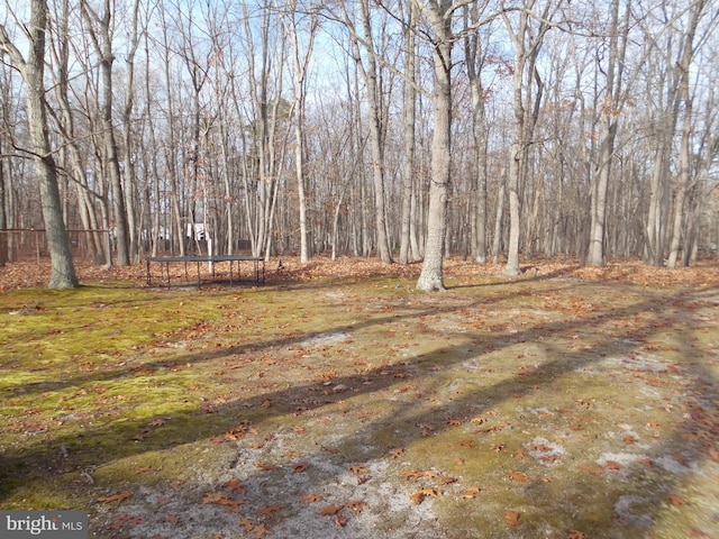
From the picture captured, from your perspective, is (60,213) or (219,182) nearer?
(60,213)

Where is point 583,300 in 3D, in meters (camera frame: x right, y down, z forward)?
(5.46, 0.75, 10.13)

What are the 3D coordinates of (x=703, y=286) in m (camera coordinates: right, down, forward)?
(10.79, 0.55, 13.03)

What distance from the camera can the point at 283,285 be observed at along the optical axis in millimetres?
12461

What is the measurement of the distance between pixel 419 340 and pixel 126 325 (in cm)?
501

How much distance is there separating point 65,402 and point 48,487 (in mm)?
1597

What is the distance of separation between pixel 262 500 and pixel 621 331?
6.99 metres

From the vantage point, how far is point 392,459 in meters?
3.18

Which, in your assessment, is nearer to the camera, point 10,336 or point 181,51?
point 10,336

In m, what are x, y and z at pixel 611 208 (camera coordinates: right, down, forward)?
(21.21, -5.15, 34.97)

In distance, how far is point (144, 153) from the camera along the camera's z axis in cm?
3017

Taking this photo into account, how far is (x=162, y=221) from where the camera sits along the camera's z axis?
159ft

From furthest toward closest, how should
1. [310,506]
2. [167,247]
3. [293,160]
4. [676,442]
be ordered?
[167,247] → [293,160] → [676,442] → [310,506]

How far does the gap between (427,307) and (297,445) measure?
6.13 metres

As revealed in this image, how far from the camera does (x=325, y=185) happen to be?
3719cm

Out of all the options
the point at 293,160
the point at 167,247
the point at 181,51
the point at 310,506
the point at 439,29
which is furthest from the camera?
the point at 167,247

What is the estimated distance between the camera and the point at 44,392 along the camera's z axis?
428cm

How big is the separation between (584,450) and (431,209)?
760 cm

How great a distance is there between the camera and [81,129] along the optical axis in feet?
93.4

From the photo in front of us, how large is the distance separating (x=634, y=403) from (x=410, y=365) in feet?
8.00

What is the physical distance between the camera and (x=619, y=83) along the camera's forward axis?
58.7ft

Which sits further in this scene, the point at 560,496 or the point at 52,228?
the point at 52,228

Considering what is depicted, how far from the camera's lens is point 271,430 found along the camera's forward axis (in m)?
3.65
